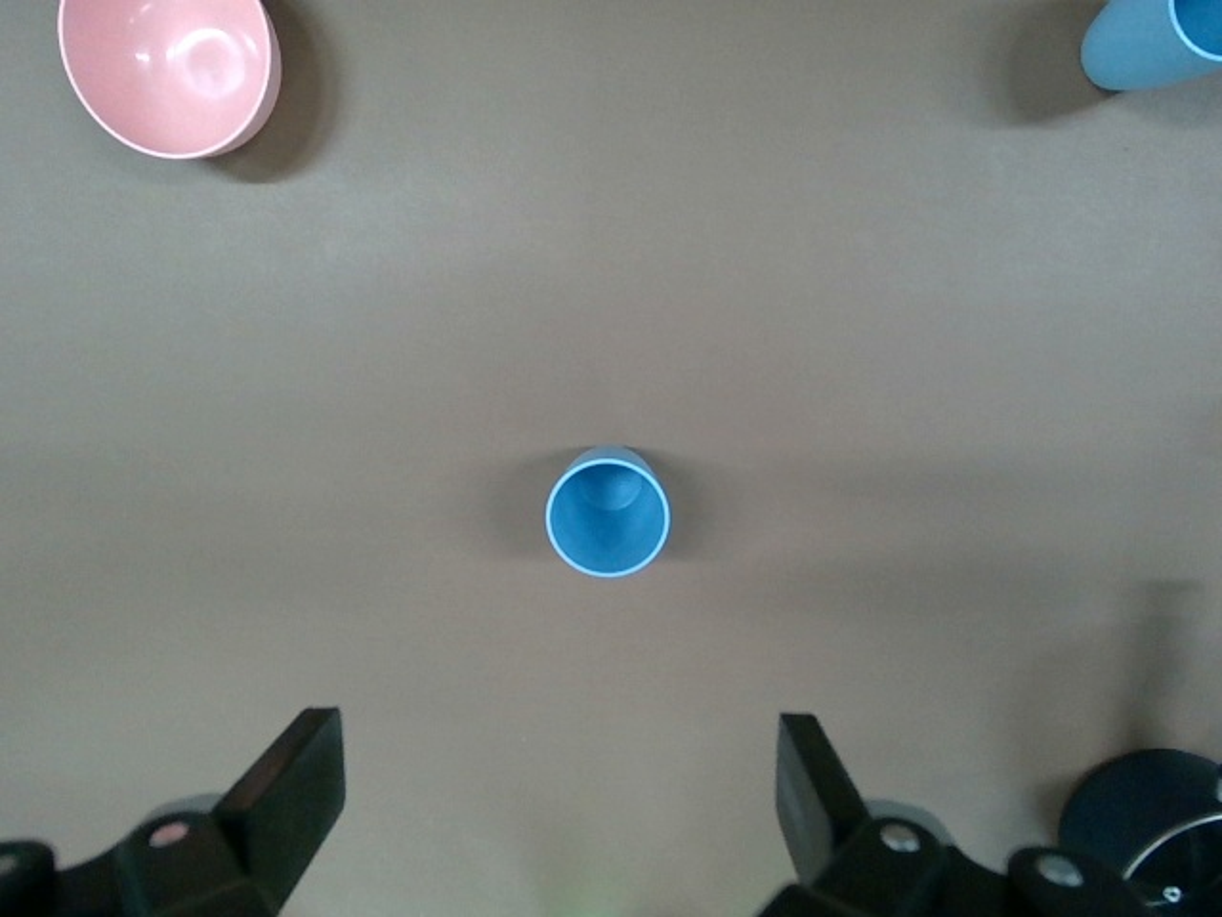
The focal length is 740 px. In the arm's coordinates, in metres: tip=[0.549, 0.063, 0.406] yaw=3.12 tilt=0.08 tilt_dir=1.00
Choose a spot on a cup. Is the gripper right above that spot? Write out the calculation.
Cup: at (608, 511)
Spot straight below the gripper: (616, 454)
Error right in the image ≈ -0.010 m
Error up in the image ≈ -0.055 m
Image right, in the arm's axes = (cos(yaw), sin(yaw)) = (cos(3.12), sin(3.12)) = (-1.000, 0.022)
Image up, in the arm's axes = (-sin(yaw), cos(yaw)) = (-0.022, -1.000)
Move = error right × image right + error up × image up = -0.010 × (-1.000, 0.022) + (-0.055) × (-0.022, -1.000) = (0.011, 0.055) m
Target = tip + move = (0.549, 0.063) + (0.011, 0.055) = (0.560, 0.118) m
Distance to move = √(0.011² + 0.055²) = 0.056 m
Lined up (within 0.02 m)? 0.056 ≥ 0.02, so no
